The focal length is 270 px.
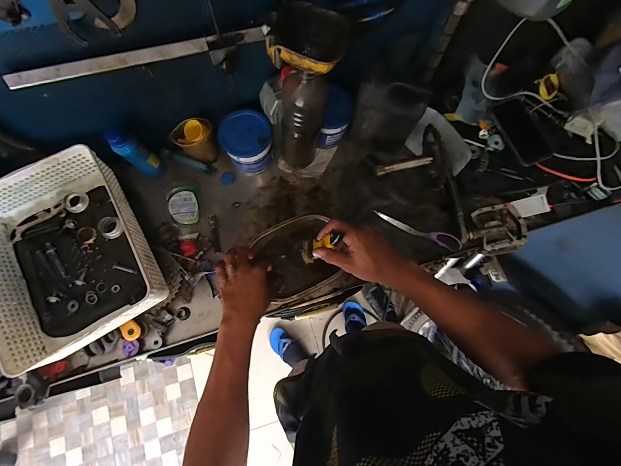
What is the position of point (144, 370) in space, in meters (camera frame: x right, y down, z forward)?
(-0.782, 0.650, 1.296)

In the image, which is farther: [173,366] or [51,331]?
[173,366]

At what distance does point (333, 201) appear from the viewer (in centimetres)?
61.8

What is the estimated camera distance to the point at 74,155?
519 mm

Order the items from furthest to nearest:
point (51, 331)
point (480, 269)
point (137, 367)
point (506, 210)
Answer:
point (137, 367) > point (480, 269) > point (506, 210) > point (51, 331)

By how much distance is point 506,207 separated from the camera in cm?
58.5

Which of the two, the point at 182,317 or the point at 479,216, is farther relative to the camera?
the point at 479,216

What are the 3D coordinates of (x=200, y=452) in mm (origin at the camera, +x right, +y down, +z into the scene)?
(-134, 268, 335)

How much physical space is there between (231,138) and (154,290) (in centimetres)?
31.5

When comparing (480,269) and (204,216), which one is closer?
(204,216)

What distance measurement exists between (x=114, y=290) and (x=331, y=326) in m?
1.012

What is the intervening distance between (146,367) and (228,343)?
47.14 inches

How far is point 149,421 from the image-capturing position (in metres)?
1.240

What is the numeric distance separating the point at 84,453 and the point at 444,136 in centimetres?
184.1

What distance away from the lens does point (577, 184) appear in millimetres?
592

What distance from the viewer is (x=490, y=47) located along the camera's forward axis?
0.571 m

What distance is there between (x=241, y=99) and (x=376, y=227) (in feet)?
1.260

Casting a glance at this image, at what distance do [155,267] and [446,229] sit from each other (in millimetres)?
604

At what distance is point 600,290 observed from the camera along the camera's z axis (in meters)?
0.775

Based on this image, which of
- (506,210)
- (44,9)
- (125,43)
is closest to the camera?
(44,9)

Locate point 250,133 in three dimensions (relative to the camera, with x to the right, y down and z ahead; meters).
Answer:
(-0.120, -0.200, 0.552)

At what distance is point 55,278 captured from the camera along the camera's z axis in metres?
0.517

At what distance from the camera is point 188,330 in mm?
558
